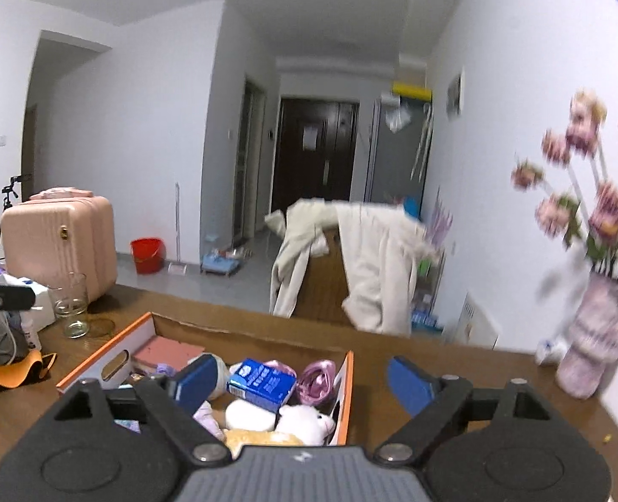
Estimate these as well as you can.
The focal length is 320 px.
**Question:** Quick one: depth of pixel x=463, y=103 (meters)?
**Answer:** 1.70 metres

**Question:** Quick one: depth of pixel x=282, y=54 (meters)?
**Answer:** 3.94 metres

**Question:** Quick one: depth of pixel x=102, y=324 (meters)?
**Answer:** 0.52 metres

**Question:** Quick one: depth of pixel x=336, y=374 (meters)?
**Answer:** 0.42 metres

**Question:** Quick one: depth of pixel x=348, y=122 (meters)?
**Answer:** 4.41 metres

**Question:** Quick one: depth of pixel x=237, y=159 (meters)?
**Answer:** 3.49 metres

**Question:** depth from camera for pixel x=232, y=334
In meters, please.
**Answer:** 0.44 metres

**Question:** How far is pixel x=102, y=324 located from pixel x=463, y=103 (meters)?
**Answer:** 2.14 metres

